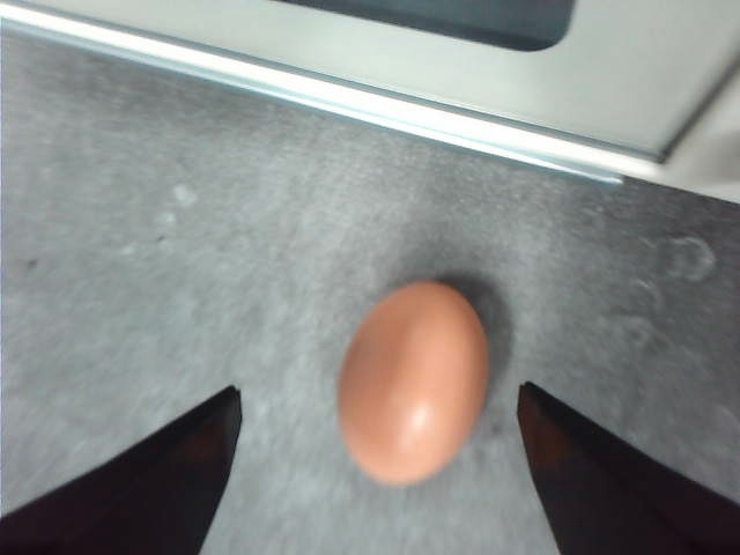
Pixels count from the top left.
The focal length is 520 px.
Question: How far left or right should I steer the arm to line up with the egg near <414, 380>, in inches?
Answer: Right 0.4 inches

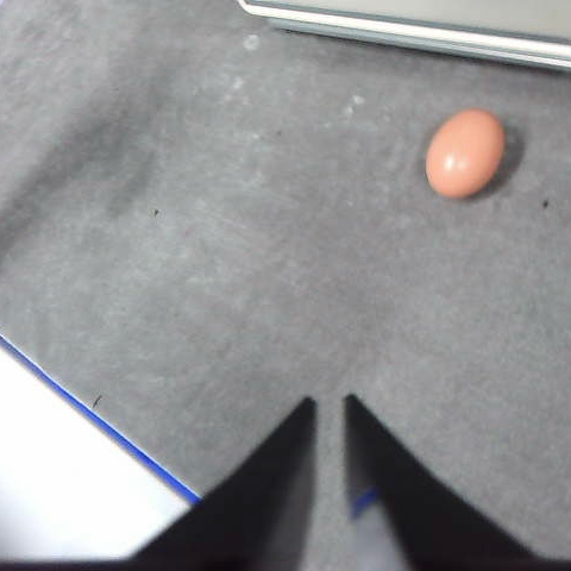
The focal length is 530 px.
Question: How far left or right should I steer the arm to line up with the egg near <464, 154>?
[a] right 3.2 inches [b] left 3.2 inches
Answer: a

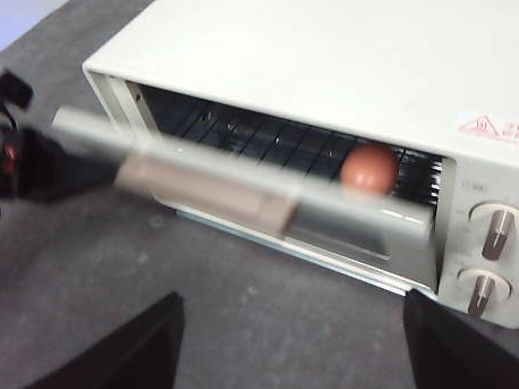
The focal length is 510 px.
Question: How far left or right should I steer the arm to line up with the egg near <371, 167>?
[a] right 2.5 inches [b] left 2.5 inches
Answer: a

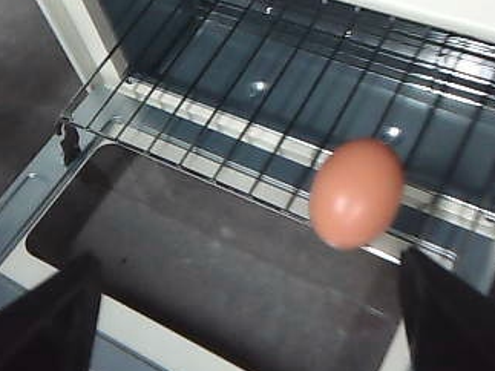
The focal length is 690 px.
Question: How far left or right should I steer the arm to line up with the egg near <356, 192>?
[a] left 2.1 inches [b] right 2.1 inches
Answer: b

